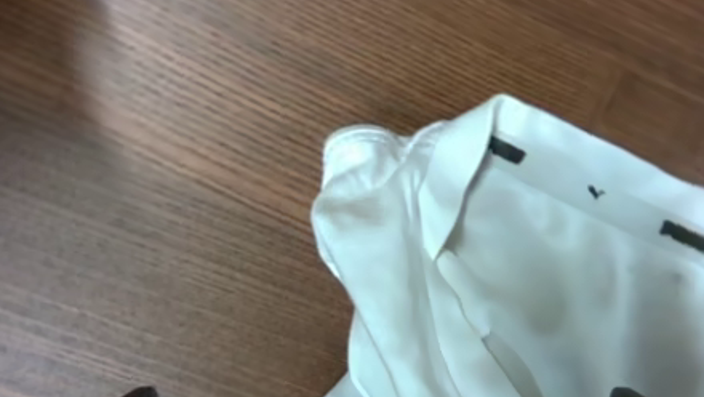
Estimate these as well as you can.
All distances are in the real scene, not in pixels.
Measured point to point, pixel (431, 194) and pixel (168, 325) are 10.1 centimetres apart.
Pixel (479, 271) sits 17.4 centimetres from the camera.
The Euclidean distance from pixel (479, 271) to pixel (226, 184) measures 9.1 centimetres.
Pixel (573, 76) is at a depth of 17.9 centimetres.
In this image, the depth of pixel (36, 36) is roughly 17.6 centimetres.
The range from the camera to pixel (431, 194) is 17.2 centimetres.
Pixel (226, 184) lies at roughly 17.9 centimetres from the camera.
The picture puts pixel (53, 140) at a depth of 17.8 centimetres.
